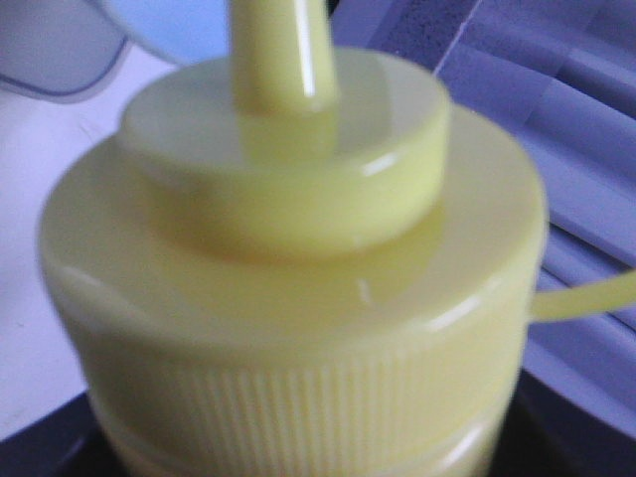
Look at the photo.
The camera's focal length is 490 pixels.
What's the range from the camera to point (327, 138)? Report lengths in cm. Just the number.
6.0
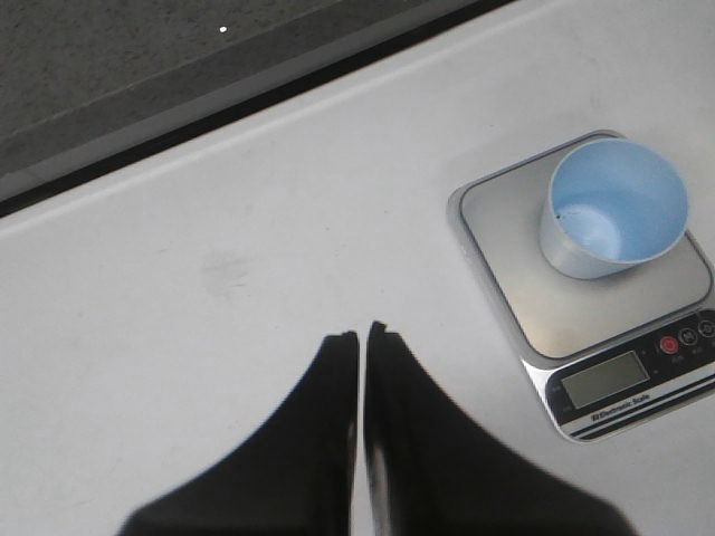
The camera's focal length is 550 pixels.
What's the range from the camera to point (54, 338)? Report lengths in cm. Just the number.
45.3
